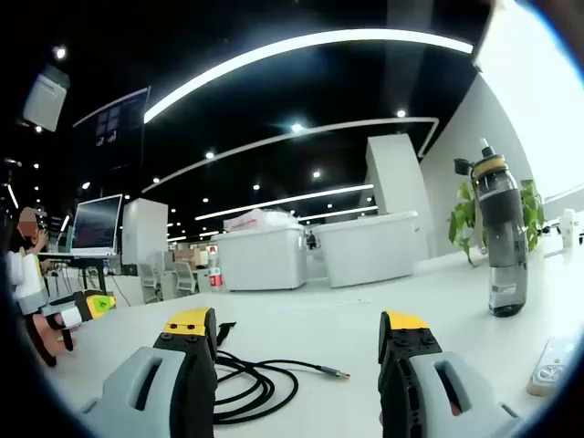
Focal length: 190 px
Would the spot at 299,255 be farther from the viewpoint than the spot at 249,122? True or false? false
I'm trying to figure out how much farther back the spot at 252,113 is than the spot at 213,93. Any idea, in feet? Leave out the unit. 1.6
What's the range from the camera to the spot at 270,134, in feet? Leave out the unit. 9.6
